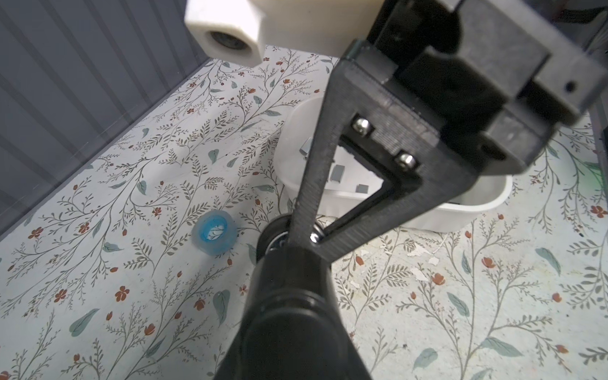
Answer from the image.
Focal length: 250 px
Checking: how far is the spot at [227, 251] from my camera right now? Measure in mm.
300 mm
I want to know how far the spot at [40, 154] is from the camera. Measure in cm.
38.4 cm
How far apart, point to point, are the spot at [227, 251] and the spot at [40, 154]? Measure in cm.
37.5 cm
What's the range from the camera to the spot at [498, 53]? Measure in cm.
6.9 cm
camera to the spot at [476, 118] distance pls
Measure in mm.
83 mm
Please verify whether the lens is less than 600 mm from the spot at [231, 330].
yes
